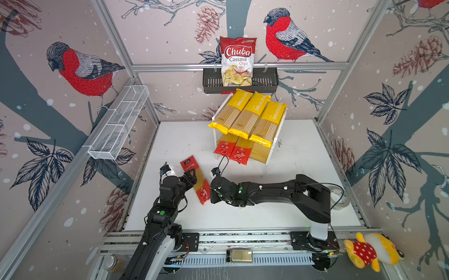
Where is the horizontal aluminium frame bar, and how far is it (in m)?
(304, 67), 0.961 m
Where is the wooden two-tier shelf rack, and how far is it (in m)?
(214, 115), 0.759 m
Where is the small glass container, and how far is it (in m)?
(233, 255), 0.680 m
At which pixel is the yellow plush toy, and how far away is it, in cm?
(370, 249), 67.7 cm
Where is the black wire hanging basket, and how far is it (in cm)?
(265, 79), 96.0 cm
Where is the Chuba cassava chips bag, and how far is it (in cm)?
(237, 54), 85.5 cm
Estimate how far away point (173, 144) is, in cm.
111.0
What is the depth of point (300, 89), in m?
1.095
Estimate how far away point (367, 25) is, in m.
0.798
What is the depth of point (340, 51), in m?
0.904
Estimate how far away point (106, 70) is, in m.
0.792
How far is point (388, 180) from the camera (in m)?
0.727
